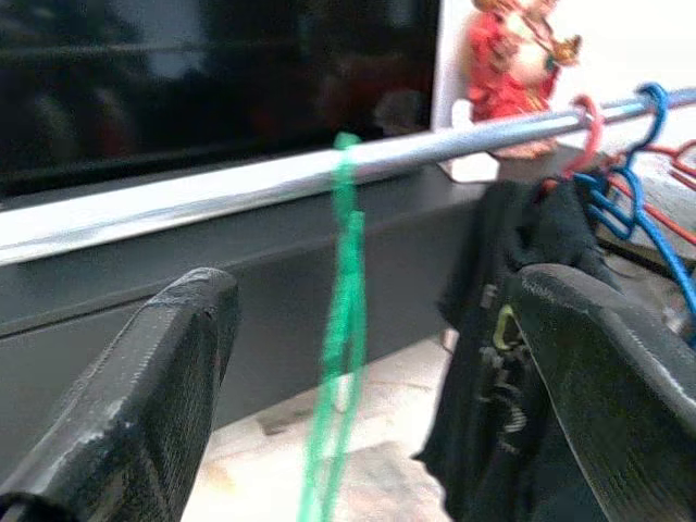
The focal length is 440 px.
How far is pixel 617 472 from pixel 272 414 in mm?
1107

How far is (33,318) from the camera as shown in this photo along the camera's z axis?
0.569m

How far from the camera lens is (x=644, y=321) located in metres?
0.069

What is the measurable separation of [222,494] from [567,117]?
939 millimetres

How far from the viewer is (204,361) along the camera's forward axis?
0.246 feet

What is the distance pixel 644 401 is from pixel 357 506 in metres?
0.974

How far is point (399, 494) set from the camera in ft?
3.059

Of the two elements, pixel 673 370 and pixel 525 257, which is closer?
pixel 673 370

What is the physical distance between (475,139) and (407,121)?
2.557 ft

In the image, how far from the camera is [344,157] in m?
0.246

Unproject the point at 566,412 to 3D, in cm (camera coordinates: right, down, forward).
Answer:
(4.0, 2.8, 8.2)

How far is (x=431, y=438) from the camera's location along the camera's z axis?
62.1 cm

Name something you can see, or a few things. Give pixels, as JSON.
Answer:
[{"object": "green hanger", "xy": [346, 327]}]

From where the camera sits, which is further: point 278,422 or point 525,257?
point 278,422

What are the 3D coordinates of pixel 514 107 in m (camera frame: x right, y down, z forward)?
(0.391, -0.370, 1.063)

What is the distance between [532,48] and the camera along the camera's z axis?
101.6 centimetres

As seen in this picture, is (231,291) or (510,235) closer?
(231,291)

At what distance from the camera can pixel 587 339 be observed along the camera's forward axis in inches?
2.86
